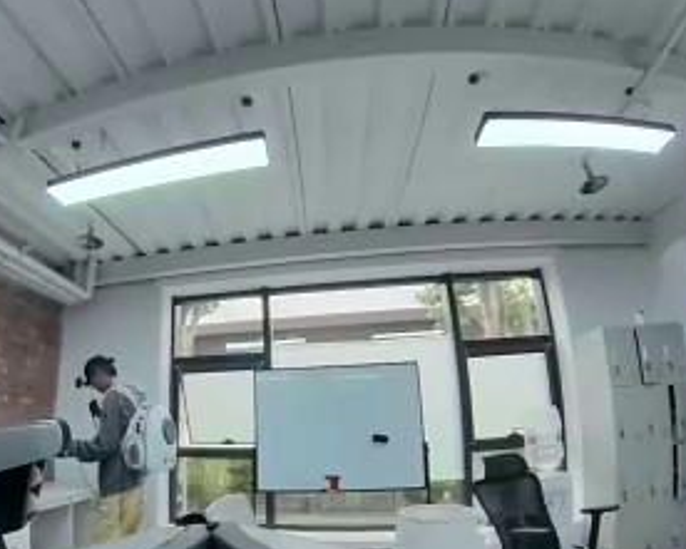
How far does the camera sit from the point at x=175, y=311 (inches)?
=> 134.7 in
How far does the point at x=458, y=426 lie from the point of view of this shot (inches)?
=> 125.6 in
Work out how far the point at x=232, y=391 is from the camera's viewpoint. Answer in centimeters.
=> 323.2 cm
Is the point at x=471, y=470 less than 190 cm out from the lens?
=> nope
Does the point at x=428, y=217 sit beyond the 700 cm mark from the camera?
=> nope
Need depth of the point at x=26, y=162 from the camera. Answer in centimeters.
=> 179.4 cm
